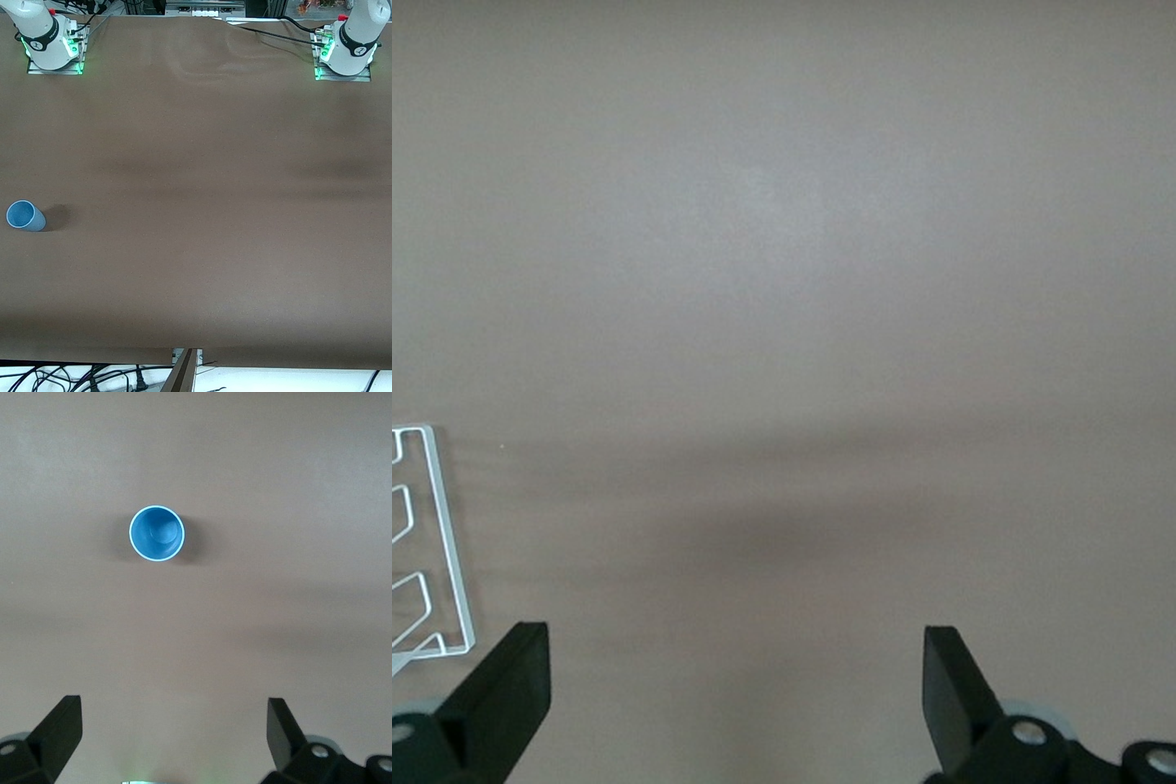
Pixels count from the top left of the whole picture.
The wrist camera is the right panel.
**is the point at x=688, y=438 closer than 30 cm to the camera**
No.

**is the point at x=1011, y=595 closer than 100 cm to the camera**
Yes.

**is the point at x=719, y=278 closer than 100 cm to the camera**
Yes.

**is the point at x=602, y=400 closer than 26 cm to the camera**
No.

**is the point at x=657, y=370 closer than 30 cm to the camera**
No.

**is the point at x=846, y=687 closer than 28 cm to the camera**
No.

